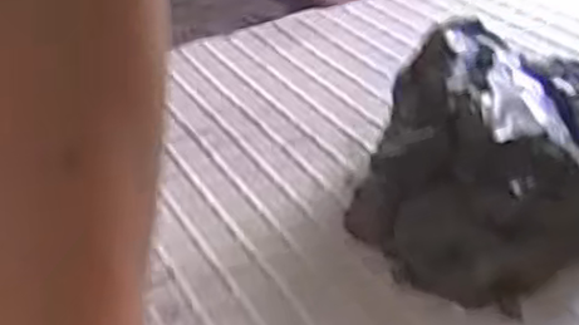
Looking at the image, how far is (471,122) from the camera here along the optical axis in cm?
58.7

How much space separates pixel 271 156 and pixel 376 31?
0.29m

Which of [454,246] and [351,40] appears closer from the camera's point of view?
[454,246]

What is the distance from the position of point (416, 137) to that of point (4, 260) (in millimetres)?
372

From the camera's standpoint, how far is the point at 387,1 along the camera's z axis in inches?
40.41

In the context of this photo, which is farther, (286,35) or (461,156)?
(286,35)

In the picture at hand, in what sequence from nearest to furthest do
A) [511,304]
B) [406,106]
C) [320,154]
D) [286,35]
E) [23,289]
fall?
[23,289]
[511,304]
[406,106]
[320,154]
[286,35]

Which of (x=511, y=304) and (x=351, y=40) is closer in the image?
(x=511, y=304)

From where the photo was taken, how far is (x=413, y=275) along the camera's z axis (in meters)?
0.57

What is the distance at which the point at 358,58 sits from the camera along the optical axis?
0.90m

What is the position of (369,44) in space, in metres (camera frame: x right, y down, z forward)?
(0.081, -0.120, 0.933)

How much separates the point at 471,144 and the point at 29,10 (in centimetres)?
37.4

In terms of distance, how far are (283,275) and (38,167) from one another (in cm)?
34.5

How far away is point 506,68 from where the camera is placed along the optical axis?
0.65 meters

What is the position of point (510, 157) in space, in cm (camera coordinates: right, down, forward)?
(13.7, -0.3, 58.2)

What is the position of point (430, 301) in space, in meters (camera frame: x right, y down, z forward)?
(0.083, 0.083, 0.556)

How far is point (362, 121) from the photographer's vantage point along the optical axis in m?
0.78

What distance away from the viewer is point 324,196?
0.67 metres

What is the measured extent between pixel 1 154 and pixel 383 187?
0.39 m

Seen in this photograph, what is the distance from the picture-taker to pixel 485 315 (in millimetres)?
543

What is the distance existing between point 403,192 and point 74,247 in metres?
0.38

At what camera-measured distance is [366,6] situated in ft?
3.30

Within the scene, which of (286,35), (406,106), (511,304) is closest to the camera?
(511,304)
